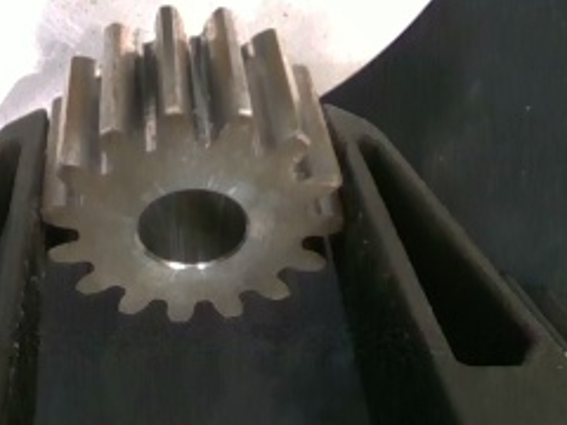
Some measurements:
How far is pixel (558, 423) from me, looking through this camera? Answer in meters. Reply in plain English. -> The z-distance from the camera to pixel (558, 423) is 0.078 meters.
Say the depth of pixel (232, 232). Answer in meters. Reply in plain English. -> The distance between the lens and pixel (232, 232) is 0.111 meters.
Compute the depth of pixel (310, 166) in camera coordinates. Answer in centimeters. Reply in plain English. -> Relative to the camera, pixel (310, 166) sits at a depth of 10.5 centimeters.
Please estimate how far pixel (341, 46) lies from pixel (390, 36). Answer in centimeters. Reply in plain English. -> The 3D distance between pixel (341, 46) and pixel (390, 36) comes to 0.9 centimeters.
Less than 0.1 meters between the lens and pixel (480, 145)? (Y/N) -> N
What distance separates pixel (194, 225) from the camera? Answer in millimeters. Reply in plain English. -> The camera is separated from pixel (194, 225) by 113 millimeters.
